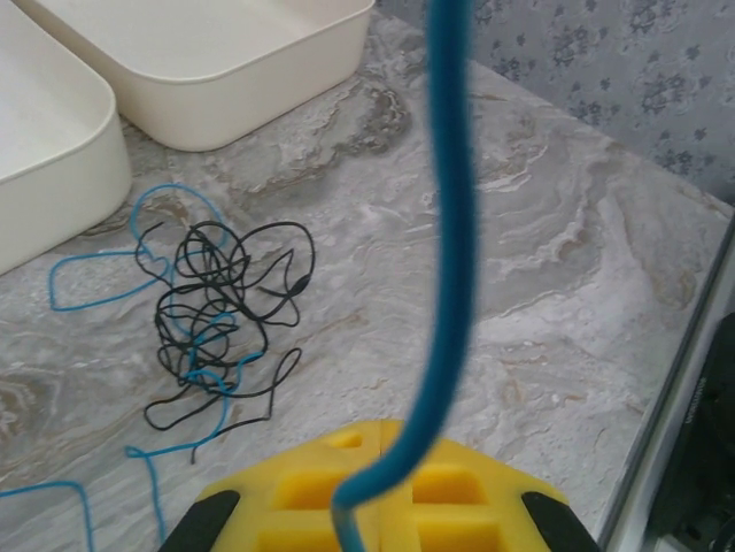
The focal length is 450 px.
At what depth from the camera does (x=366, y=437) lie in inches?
3.22

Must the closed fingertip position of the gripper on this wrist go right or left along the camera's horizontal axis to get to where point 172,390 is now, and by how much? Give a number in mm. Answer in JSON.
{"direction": "left", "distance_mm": 120}

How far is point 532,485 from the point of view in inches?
2.57

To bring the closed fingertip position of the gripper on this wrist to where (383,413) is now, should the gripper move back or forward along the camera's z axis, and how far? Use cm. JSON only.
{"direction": "forward", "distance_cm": 18.3}

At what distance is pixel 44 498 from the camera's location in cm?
22.5

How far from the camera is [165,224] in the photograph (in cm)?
33.1

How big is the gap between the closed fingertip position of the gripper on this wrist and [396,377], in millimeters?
200

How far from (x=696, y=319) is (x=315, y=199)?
32.1 cm

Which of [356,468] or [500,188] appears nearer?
[356,468]

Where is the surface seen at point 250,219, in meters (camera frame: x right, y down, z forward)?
(-0.094, -0.044, 0.346)

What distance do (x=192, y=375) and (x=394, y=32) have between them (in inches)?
18.34

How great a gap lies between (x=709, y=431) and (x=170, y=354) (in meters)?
0.346

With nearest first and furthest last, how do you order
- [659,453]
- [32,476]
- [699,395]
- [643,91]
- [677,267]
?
[32,476] → [659,453] → [699,395] → [677,267] → [643,91]

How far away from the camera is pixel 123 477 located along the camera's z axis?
0.772 ft

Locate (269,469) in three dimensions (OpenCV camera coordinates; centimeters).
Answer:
(-1.6, 3.0, 7.0)

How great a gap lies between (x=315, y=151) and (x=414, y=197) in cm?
9.8

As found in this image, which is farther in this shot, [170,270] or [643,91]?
[643,91]

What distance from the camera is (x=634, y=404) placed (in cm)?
30.4

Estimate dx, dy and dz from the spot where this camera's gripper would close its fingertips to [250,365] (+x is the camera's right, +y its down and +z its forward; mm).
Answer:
(-77, 20, 188)

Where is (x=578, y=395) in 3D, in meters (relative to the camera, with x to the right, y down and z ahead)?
(0.138, 0.080, 0.302)

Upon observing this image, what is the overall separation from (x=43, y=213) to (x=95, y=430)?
0.442ft

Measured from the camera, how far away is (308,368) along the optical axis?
285 mm

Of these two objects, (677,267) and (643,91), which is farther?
(643,91)

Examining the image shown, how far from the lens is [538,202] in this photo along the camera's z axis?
0.405 m

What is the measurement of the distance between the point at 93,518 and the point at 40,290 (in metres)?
0.149

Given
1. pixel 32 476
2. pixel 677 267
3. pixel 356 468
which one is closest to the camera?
pixel 356 468

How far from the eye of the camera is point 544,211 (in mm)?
400
